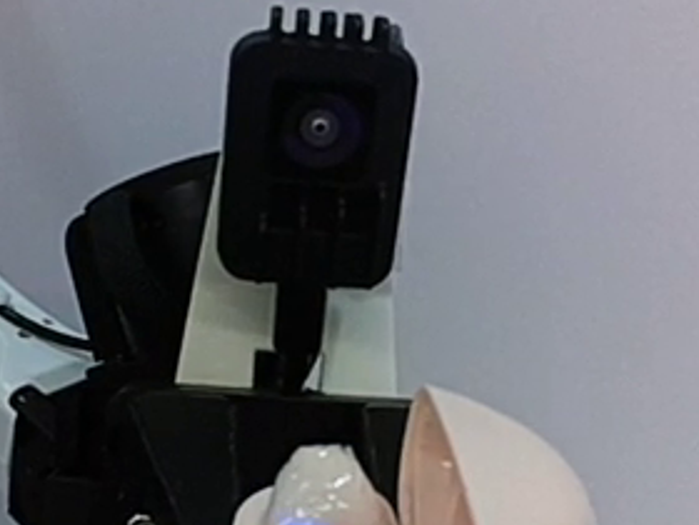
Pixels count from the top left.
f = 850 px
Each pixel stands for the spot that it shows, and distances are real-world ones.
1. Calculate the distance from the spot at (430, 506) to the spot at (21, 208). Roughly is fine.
567 millimetres
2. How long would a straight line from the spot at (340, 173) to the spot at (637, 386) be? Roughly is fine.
460 millimetres
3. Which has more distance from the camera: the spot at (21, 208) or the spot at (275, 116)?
the spot at (21, 208)
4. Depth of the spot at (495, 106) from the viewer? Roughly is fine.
530 millimetres
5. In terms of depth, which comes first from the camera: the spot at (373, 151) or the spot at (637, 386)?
the spot at (373, 151)
